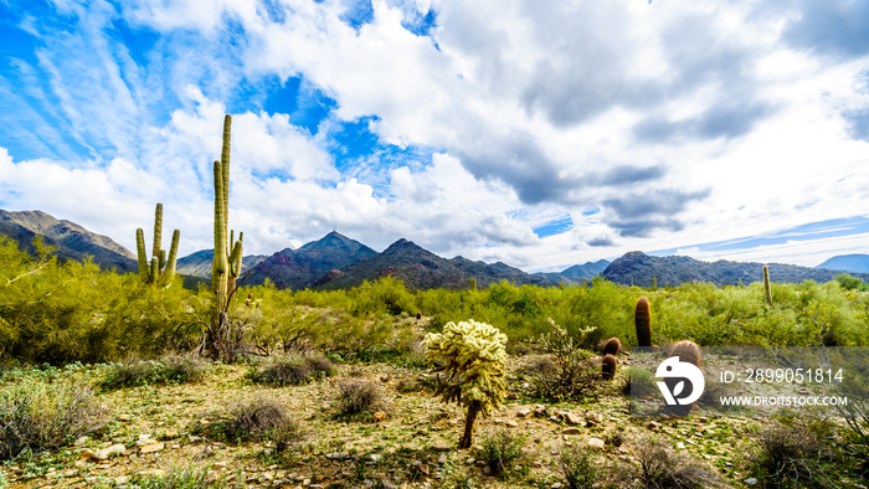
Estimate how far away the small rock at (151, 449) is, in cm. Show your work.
Edges: (139, 450), (164, 445)
Actual size: about 33.4 cm
Size in pixels = sqrt((164 - 139)^2 + (450 - 445)^2) = 25 px
Focal length: about 310 px
Distance = focal length * actual size / size in pixels = 310 * 33.4 / 25 = 414.2 cm
